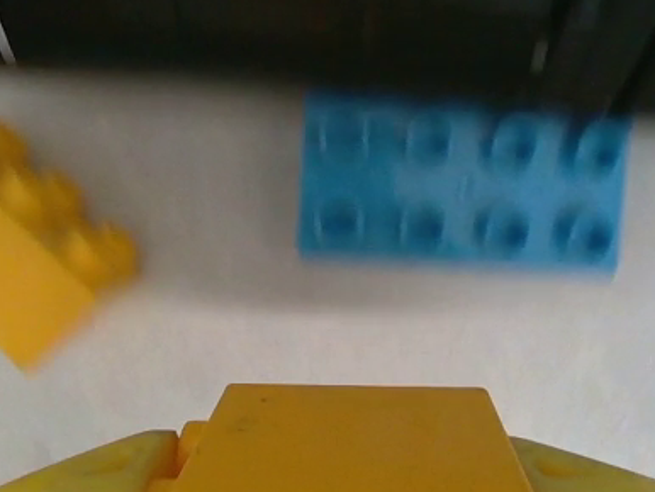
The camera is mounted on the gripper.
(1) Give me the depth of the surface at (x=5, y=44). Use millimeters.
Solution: Approximately 109 mm.
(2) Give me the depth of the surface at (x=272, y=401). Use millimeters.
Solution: Approximately 83 mm.
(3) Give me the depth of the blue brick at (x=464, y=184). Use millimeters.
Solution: Approximately 127 mm.
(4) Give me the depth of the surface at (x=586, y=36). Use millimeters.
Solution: Approximately 102 mm.
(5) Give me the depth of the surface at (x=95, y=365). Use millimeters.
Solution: Approximately 151 mm.
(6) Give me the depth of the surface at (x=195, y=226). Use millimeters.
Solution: Approximately 148 mm.
